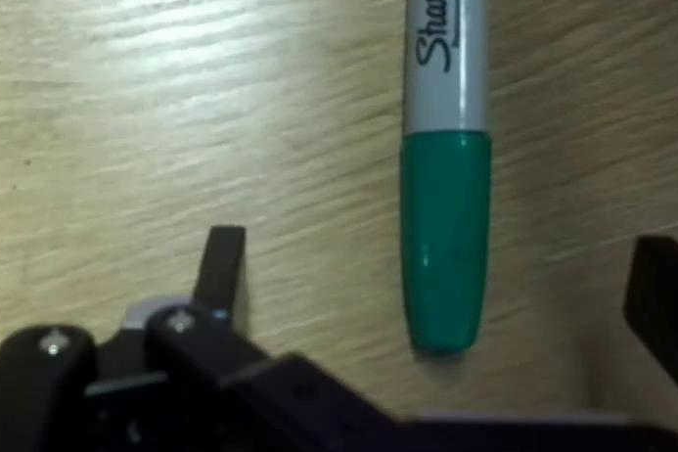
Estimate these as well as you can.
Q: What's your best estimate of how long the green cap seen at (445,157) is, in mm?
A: Approximately 53 millimeters.
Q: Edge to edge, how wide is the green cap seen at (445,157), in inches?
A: That'd be about 0.8 inches.
